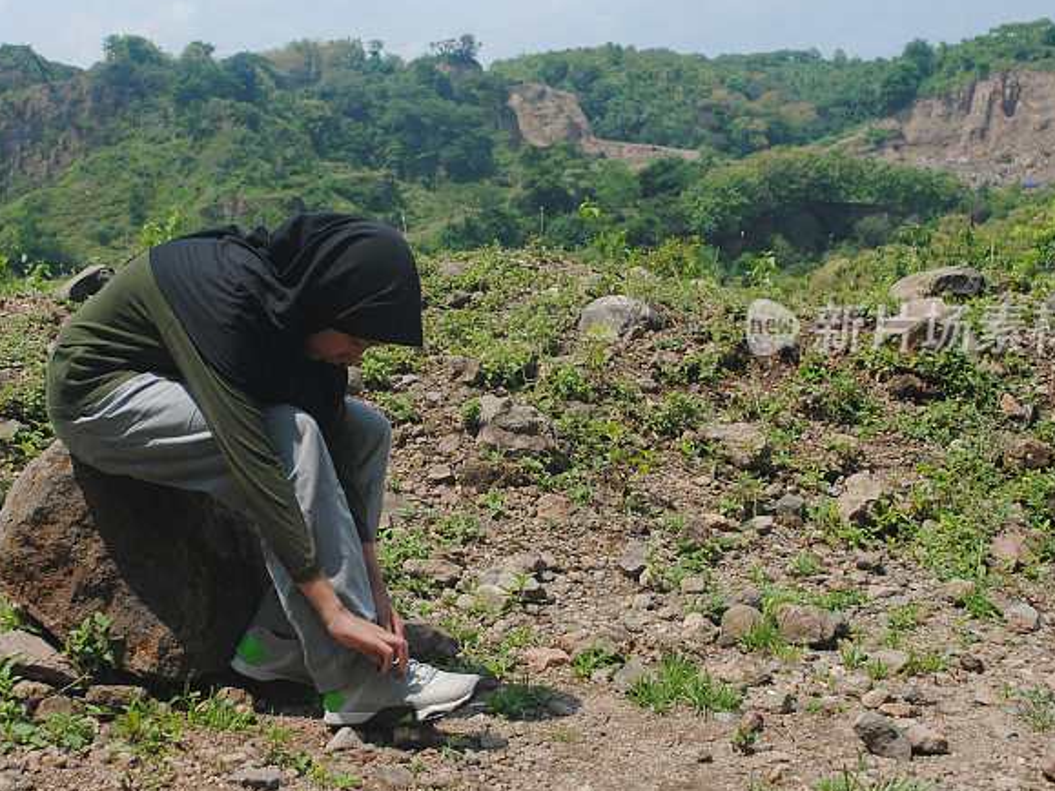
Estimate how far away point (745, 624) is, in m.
3.461
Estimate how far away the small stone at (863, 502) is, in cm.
444.9
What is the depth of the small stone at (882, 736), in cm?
258.6
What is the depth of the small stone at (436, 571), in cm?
378.3
